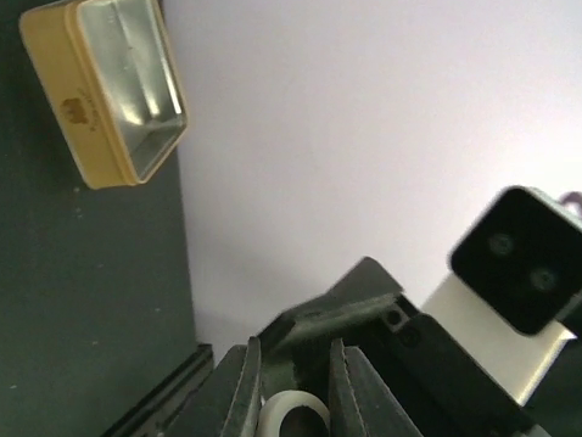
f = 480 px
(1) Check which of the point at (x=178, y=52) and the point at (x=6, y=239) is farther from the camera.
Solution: The point at (x=178, y=52).
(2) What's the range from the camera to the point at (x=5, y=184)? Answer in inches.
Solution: 15.2 inches.
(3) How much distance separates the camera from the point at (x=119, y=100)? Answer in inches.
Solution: 22.4 inches.
